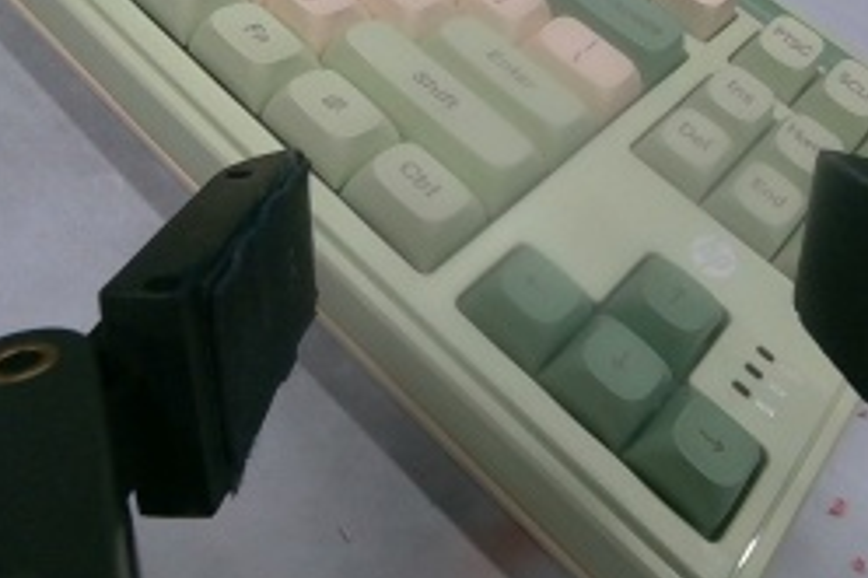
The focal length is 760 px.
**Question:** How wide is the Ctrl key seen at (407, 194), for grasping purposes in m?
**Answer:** 0.02m

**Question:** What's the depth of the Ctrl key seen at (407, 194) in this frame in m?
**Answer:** 0.14m

